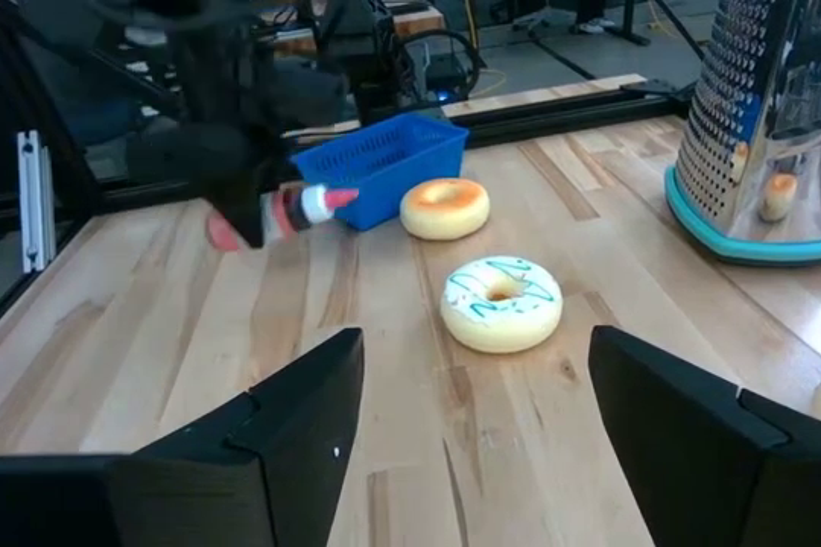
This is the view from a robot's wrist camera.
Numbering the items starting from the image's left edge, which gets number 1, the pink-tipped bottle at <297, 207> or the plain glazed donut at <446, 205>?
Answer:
the pink-tipped bottle
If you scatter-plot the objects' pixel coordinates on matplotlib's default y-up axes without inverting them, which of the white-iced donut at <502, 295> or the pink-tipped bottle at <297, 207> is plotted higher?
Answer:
the white-iced donut
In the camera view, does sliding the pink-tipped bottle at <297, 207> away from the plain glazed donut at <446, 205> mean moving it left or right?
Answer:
left
